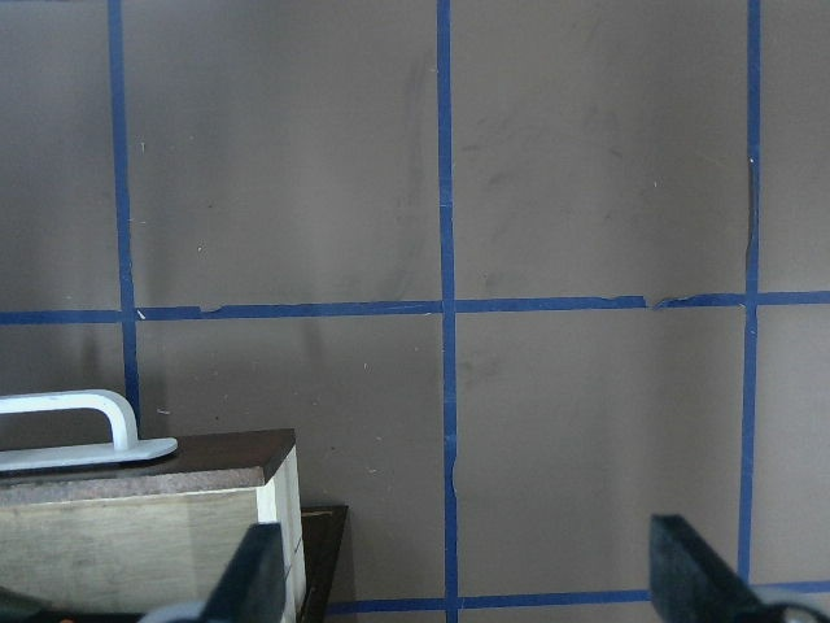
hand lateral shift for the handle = Left by 19.2 cm.
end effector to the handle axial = 18.0 cm.
